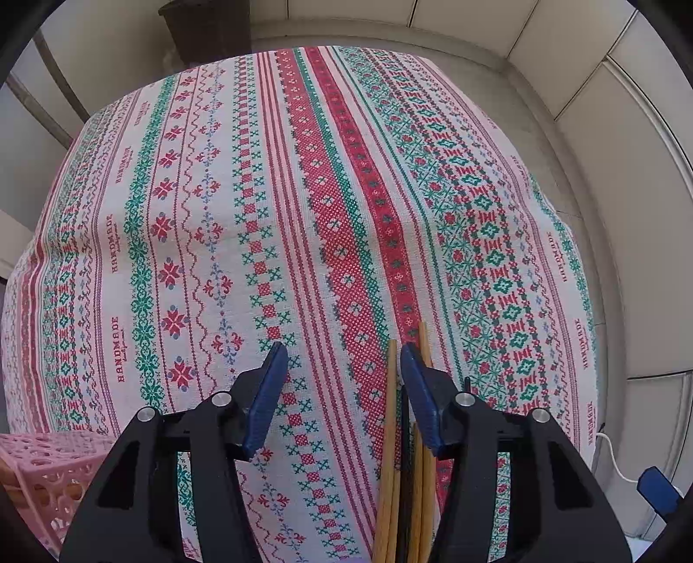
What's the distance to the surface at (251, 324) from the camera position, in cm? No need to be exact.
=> 13cm
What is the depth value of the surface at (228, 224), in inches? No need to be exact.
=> 5in
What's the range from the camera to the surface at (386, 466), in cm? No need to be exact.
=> 11cm
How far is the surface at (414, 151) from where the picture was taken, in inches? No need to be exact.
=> 6in
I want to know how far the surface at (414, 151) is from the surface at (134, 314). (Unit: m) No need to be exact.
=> 0.20m
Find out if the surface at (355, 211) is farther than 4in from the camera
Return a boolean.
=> true
